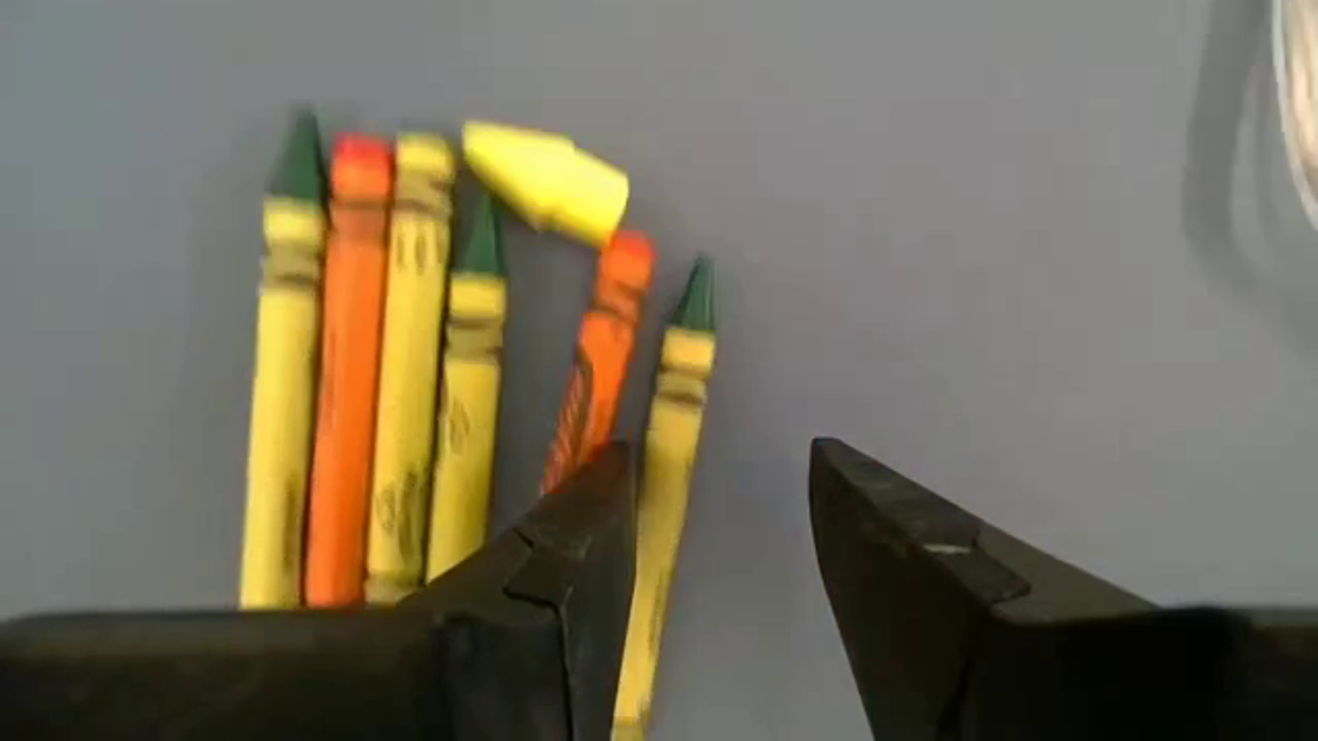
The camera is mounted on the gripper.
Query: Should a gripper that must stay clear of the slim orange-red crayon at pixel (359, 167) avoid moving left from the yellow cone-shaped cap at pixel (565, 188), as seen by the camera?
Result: yes
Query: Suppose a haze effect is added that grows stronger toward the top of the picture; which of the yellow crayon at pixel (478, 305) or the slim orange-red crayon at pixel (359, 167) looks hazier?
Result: the slim orange-red crayon
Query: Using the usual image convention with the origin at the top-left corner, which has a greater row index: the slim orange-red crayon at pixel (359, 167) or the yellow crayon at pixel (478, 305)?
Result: the yellow crayon
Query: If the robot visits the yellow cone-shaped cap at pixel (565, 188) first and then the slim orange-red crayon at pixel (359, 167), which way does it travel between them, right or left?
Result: left
